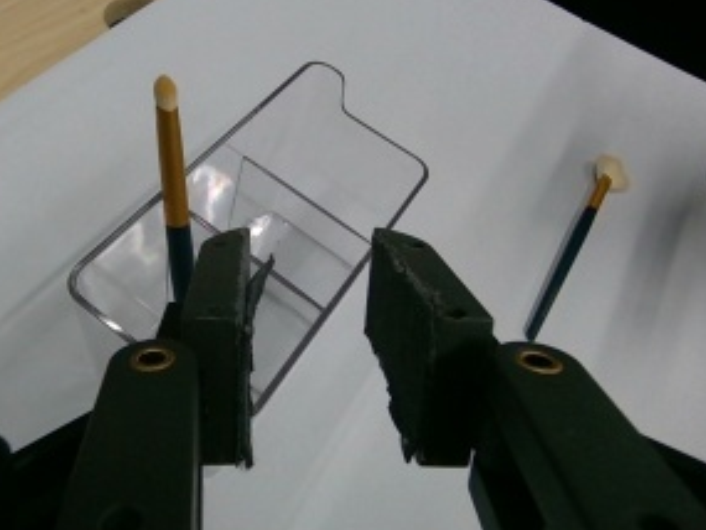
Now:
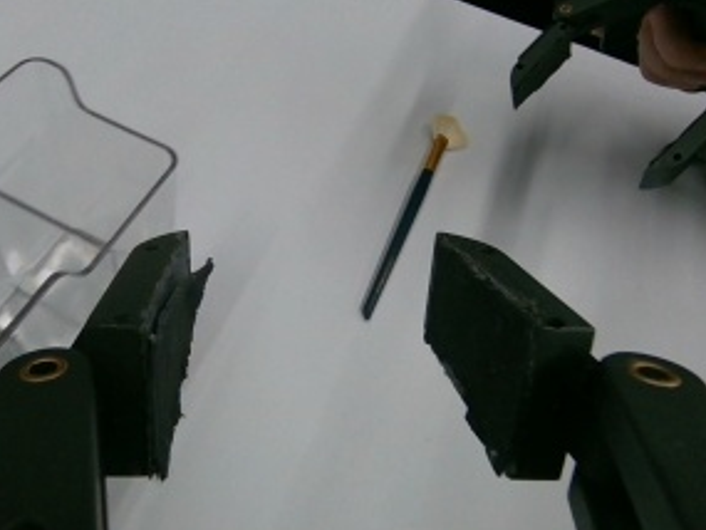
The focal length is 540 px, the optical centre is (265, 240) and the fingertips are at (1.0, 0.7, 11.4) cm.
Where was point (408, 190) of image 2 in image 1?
[571, 224]
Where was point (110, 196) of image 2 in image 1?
[364, 194]
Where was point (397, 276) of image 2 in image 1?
[557, 304]
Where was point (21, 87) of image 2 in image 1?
[305, 88]
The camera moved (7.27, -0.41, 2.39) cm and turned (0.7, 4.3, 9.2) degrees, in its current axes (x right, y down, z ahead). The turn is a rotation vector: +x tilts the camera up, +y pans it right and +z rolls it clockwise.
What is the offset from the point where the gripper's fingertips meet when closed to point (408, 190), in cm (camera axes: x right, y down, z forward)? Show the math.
In image 1: (571, 224)
Lens distortion: small
Corrected for the turn = (571, 224) rotated by (-0.7, -4.3, -9.2) degrees = (514, 187)
Shift in x = 514 − 408 = 106 px
Pixels from centre = 514 − 265 = 249 px
Depth = (focal length × move right − pixels from centre × move ahead) ÷ shift = (540 × 7.27 − 249 × 2.39) ÷ 106 = (3925.8 − 595.11) ÷ 106 = 3330.69 ÷ 106 = 31.4 cm
Right of the camera = (x − centre x) × depth ÷ focal length = (408 − 265) × 31.4 ÷ 540 = 8.3 cm
Down from the camera = (y − centre y) × depth ÷ focal length = (190 − 240) × 31.4 ÷ 540 = -2.9 cm
From the fingertips = (right, down, depth) − fingertips = (8.3, -2.9, 31.4) − (1.0, 0.7, 11.4) = (7.3, -3.6, 20.0) cm
Between the fingers? no
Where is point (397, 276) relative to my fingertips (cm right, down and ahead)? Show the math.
In image 1: (557, 304)
Lens distortion: small
Corrected for the turn = (557, 304) rotated by (-0.7, -4.3, -9.2) degrees = (514, 266)
Shift in x = 514 − 397 = 117 px
Pixels from centre = 514 − 265 = 249 px
Depth = (focal length × move right − pixels from centre × move ahead) ÷ shift = (540 × 7.27 − 249 × 2.39) ÷ 117 = (3925.8 − 595.11) ÷ 117 = 3330.69 ÷ 117 = 28.5 cm
Right of the camera = (x − centre x) × depth ÷ focal length = (397 − 265) × 28.5 ÷ 540 = 7.0 cm
Down from the camera = (y − centre y) × depth ÷ focal length = (276 − 240) × 28.5 ÷ 540 = 1.9 cm
From the fingertips = (right, down, depth) − fingertips = (7.0, 1.9, 28.5) − (1.0, 0.7, 11.4) = (6.0, 1.2, 17.1) cm
Between the fingers? no
